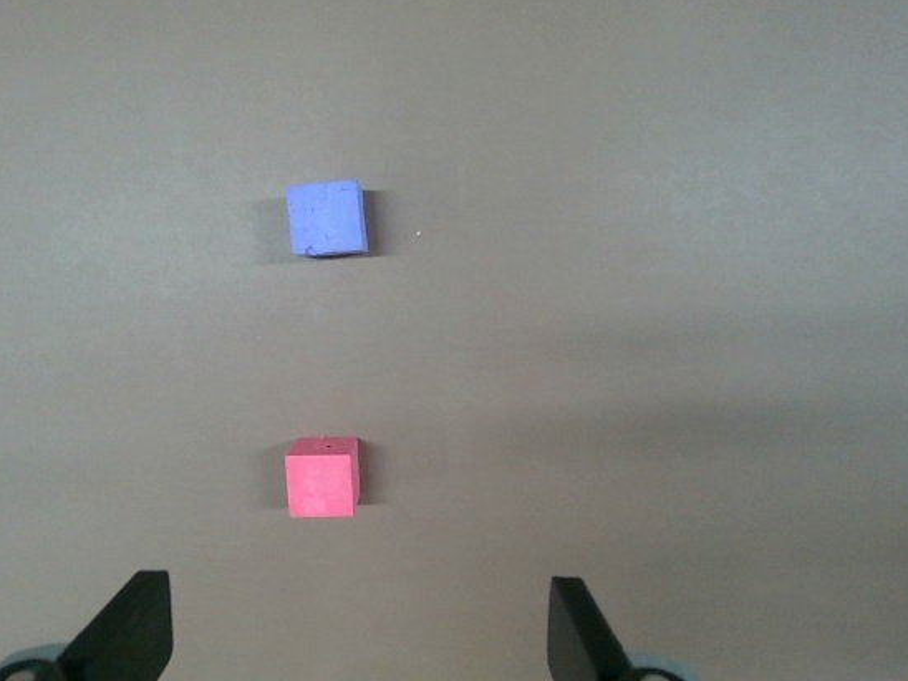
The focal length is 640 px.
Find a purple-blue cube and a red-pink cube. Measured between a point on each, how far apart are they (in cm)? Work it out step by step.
Purple-blue cube: at (328, 217), depth ≈ 55.0 cm
Red-pink cube: at (322, 476), depth ≈ 58.7 cm
Offset across the image ≈ 22.7 cm
Depth offset = 58.7 − 55.0 = 3.7 cm
Distance = √(offset across the image² + depth offset²) = √(22.7² + 3.7²) = 23.0 cm
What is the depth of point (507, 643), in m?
0.669
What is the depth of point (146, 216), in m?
0.612
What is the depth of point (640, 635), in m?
0.663
